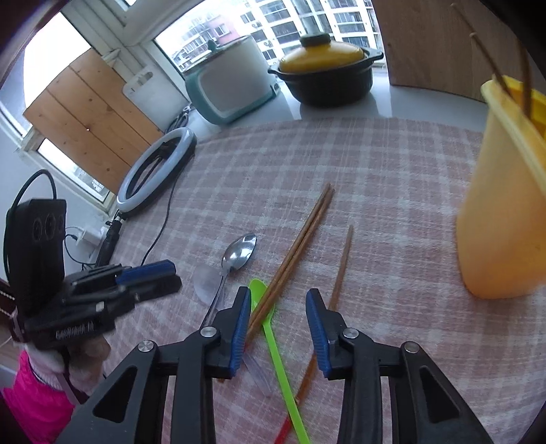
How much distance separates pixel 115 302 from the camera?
10.6cm

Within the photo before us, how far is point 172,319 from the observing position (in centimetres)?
22.6

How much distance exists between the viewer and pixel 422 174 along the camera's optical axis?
17.9cm

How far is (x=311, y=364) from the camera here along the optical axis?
0.488 feet

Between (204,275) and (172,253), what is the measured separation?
3.12 inches

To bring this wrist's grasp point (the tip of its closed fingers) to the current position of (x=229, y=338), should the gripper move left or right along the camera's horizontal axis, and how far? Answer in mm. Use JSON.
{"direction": "left", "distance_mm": 20}

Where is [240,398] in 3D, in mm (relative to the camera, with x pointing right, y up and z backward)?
(-33, -155, -156)

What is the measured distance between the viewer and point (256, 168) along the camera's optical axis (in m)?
0.282

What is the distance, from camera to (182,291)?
23.9 cm

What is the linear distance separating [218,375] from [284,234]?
0.164 m

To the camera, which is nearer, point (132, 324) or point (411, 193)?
point (411, 193)

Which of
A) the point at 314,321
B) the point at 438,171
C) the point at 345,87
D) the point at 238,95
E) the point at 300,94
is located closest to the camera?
the point at 314,321

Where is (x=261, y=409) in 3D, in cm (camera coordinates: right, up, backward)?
(-1.2, -15.7, -14.4)

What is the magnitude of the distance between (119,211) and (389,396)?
554 mm

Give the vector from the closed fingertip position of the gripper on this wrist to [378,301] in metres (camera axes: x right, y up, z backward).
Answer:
(0.085, -0.017, -0.023)

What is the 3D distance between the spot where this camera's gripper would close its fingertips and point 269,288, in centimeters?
5.9

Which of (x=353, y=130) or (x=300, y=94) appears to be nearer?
(x=353, y=130)

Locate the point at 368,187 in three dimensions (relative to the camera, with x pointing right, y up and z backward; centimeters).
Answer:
(9.9, 5.3, -20.1)

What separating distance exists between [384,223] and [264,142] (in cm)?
22.0

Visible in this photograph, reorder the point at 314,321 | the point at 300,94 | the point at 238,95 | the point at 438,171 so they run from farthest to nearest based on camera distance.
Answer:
the point at 238,95 > the point at 300,94 > the point at 438,171 > the point at 314,321

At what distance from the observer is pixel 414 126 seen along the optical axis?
208 mm

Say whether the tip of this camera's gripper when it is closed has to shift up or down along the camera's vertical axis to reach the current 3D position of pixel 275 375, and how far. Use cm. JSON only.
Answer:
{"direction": "down", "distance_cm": 8.5}

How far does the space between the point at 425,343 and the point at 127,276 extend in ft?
0.859

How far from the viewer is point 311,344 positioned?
158 mm

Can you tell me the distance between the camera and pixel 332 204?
0.209 metres

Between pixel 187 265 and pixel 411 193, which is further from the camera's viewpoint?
pixel 187 265

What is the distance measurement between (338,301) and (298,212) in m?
0.101
